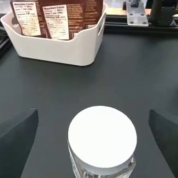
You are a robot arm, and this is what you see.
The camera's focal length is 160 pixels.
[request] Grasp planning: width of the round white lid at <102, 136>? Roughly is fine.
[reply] approx. 4 centimeters
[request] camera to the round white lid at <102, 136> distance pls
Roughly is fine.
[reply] approx. 10 centimeters
